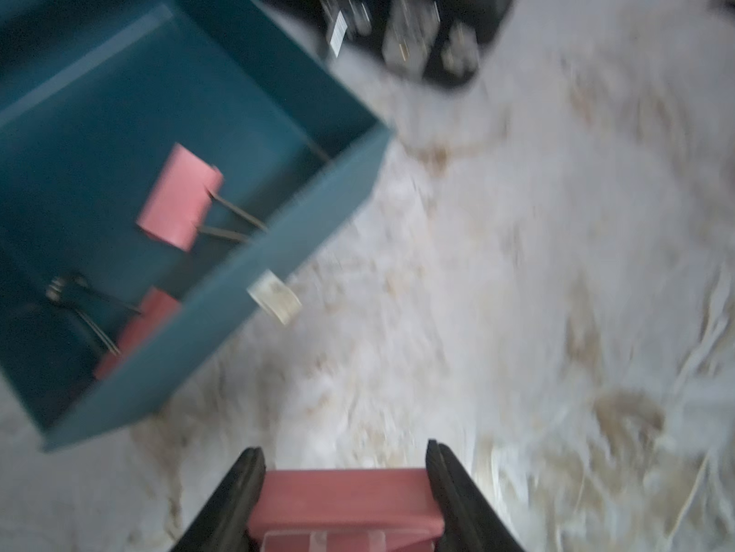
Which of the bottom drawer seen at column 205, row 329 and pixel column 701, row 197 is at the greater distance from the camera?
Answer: It's pixel column 701, row 197.
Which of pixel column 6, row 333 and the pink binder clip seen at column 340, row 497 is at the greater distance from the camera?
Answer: It's pixel column 6, row 333.
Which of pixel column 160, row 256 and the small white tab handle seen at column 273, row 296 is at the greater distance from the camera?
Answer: It's pixel column 160, row 256.
